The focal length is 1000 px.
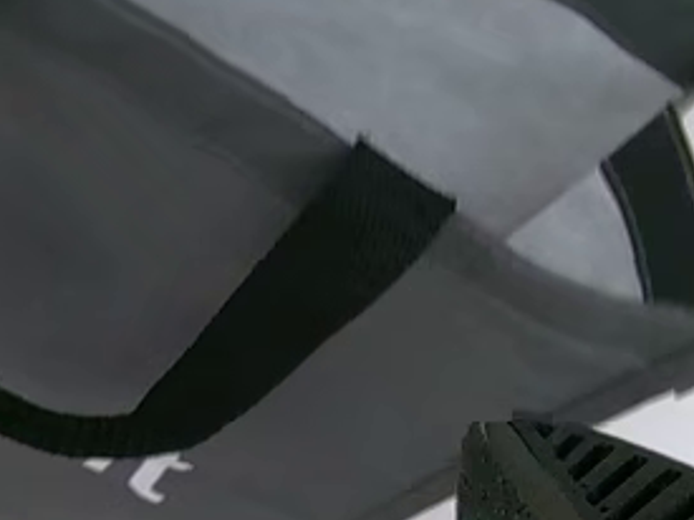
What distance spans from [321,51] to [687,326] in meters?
0.155

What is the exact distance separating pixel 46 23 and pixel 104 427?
4.79 inches

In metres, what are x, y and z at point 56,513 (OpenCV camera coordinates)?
(-0.128, 0.112, 0.420)

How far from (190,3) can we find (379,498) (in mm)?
184

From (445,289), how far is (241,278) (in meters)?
0.052

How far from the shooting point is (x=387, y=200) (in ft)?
0.721

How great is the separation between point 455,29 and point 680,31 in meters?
0.066

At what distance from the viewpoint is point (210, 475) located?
0.360 meters

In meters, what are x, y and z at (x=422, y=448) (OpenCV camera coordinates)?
(0.024, 0.060, 0.320)

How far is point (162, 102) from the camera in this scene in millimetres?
225

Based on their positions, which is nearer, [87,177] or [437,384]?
[87,177]

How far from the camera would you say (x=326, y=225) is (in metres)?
0.226

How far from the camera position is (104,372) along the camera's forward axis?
12.29 inches

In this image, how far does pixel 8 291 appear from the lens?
29.2 cm

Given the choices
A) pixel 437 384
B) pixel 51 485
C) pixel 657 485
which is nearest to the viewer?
pixel 657 485

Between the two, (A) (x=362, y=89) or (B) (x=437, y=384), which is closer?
(B) (x=437, y=384)

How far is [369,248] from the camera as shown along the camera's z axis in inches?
8.93

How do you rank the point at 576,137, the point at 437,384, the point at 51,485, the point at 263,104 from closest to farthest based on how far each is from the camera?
the point at 263,104
the point at 437,384
the point at 576,137
the point at 51,485

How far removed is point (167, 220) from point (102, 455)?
79mm

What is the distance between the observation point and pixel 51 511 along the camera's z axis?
1.375ft

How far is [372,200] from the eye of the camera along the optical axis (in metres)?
0.220

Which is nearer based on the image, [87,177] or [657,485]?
[657,485]

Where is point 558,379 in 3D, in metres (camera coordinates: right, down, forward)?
(0.057, 0.033, 0.280)
